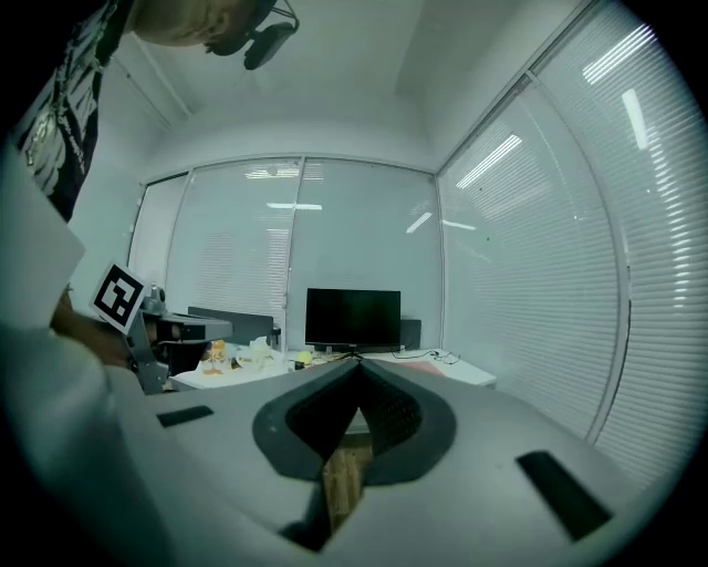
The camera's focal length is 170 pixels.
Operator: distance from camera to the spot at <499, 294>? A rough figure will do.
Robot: Somewhere near 31in.
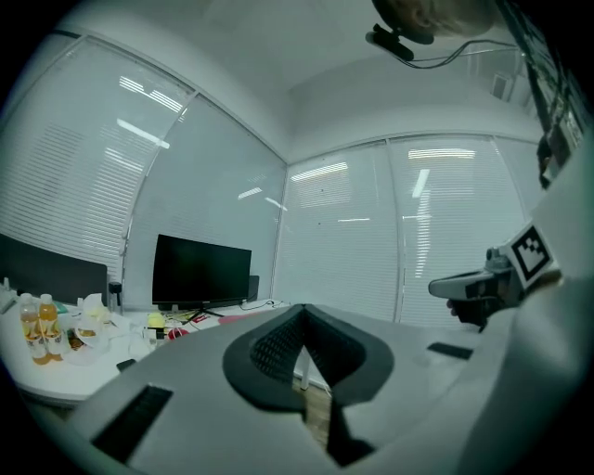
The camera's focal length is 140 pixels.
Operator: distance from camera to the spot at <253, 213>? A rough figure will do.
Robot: Somewhere near 50in.
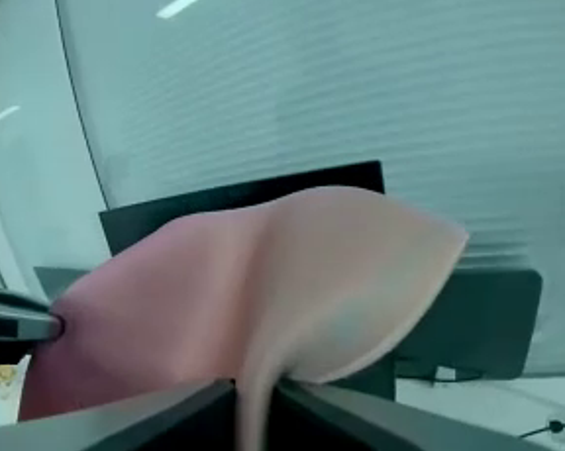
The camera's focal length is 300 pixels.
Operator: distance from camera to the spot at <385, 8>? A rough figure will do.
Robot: Somewhere near 16in.
